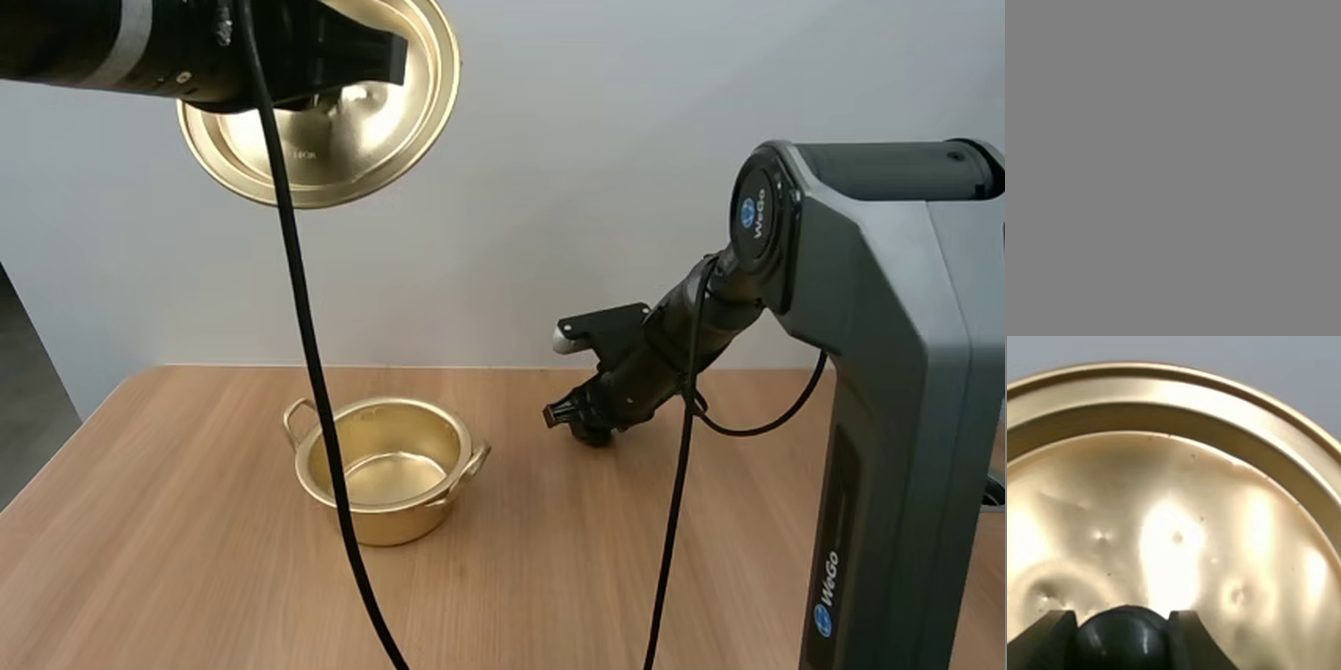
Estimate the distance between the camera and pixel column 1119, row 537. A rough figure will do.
151 millimetres.
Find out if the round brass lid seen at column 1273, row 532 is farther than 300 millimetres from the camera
No.
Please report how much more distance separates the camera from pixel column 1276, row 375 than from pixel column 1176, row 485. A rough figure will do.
255 millimetres.
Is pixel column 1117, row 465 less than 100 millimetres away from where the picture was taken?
No.
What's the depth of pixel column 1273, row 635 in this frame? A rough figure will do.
145 millimetres.
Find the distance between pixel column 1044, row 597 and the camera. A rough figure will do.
145 millimetres.
